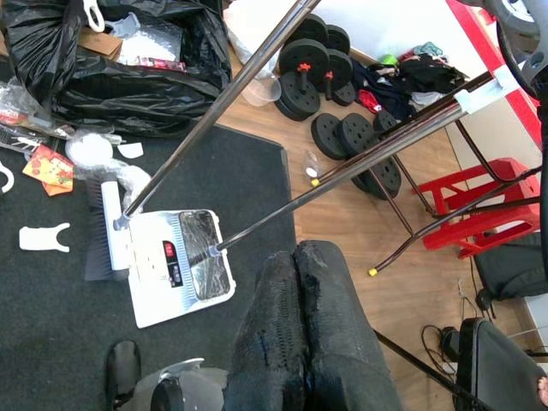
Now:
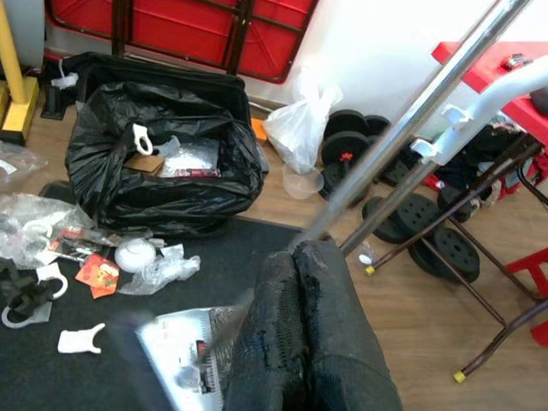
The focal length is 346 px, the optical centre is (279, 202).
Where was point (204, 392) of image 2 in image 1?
[173, 286]
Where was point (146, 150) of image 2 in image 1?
[97, 25]
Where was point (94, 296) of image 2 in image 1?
[49, 193]
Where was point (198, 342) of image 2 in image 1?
[164, 242]
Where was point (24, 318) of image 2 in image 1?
out of view
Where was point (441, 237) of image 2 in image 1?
hidden
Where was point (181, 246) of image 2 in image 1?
[139, 144]
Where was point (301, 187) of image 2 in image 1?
[258, 94]
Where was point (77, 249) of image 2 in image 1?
[19, 138]
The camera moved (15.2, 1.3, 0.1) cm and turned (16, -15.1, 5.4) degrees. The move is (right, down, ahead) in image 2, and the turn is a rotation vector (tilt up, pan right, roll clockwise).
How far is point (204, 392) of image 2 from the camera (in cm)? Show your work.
Match in image 1: (173, 286)
Lens distortion: small
With the camera's turn undone = (173, 286) rotated by (-16, 15.1, -5.4) degrees = (275, 399)
Disparity in x = 275 - 204 = 71 px
Pixels from centre = 275 - 279 = -4 px
Depth = (focal length * move right - pixels from centre * move ahead) / disparity = (346 * 15.2 - (-4) * 0.1) / 71 = (5259.2 - (-0.4)) / 71 = 5259.6 / 71 = 74.1 cm
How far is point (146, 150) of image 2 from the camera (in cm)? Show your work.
Match in image 1: (97, 25)
Lens distortion: small
With the camera's turn undone = (97, 25) rotated by (-16, 15.1, -5.4) degrees = (203, 155)
Disparity in x = 203 - 146 = 57 px
Pixels from centre = 203 - 279 = -76 px
Depth = (focal length * move right - pixels from centre * move ahead) / disparity = (346 * 15.2 - (-76) * 0.1) / 57 = (5259.2 - (-7.6)) / 57 = 5266.8 / 57 = 92.4 cm
